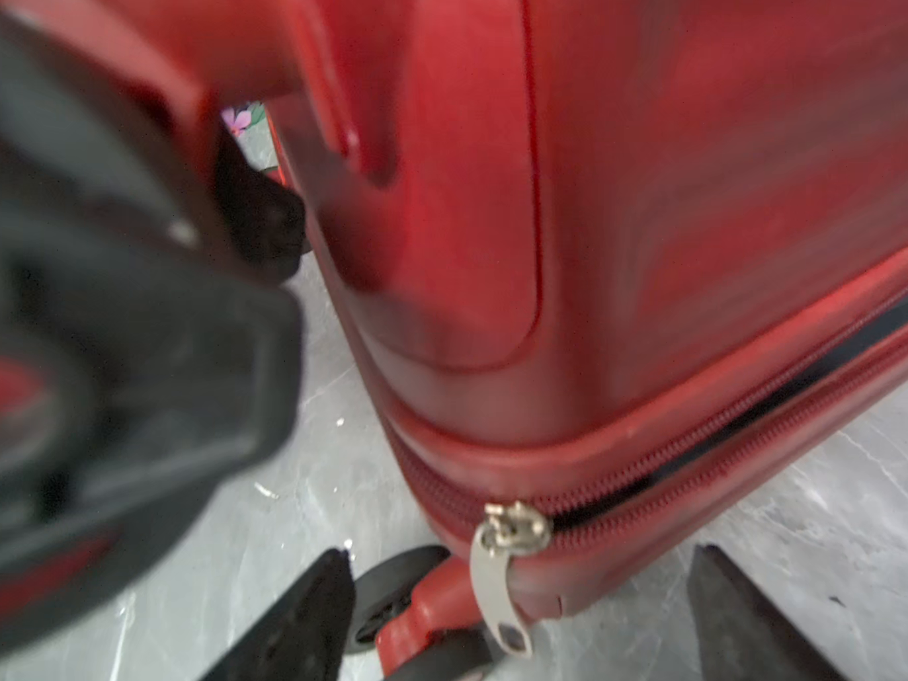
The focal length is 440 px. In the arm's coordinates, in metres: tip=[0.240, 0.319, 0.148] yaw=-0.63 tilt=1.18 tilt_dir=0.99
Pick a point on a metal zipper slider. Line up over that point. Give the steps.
Metal zipper slider: pixel (512, 532)
Spot straight below the gripper: (512, 568)
Gap right in the image ≈ 0.000 m
Gap up in the image ≈ 0.005 m
Image right, in the arm's axes = (cos(yaw), sin(yaw)) = (cos(-0.63), sin(-0.63)) = (0.808, -0.589)
Image up, in the arm's axes = (-sin(yaw), cos(yaw)) = (0.589, 0.808)
Move = gap right * image right + gap up * image up = 0.000 * (0.808, -0.589) + 0.005 * (0.589, 0.808) = (0.003, 0.004) m
Target = tip + move = (0.240, 0.319) + (0.003, 0.004) = (0.243, 0.323) m
Length of the move = sqrt(0.003^2 + 0.004^2) = 0.005 m
Already lined up (within 0.02 m)? 0.005 < 0.02, so yes
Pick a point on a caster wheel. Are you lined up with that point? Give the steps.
Caster wheel: pixel (385, 587)
Spot straight below the gripper: (512, 568)
Gap right in the image ≈ -0.065 m
Gap up in the image ≈ 0.016 m (measured in the arm's xy plane; from this camera angle, the point appears below the landing spot)
Image right, in the arm's axes = (cos(yaw), sin(yaw)) = (cos(-0.63), sin(-0.63)) = (0.808, -0.589)
Image up, in the arm's axes = (-sin(yaw), cos(yaw)) = (0.589, 0.808)
Move = gap right * image right + gap up * image up = -0.065 * (0.808, -0.589) + 0.016 * (0.589, 0.808) = (-0.043, 0.051) m
Target = tip + move = (0.240, 0.319) + (-0.043, 0.051) = (0.197, 0.370) m
Length of the move = sqrt((-0.043)^2 + 0.051^2) = 0.067 m
Lined up (within 0.02 m)? 0.067 >= 0.02, so no
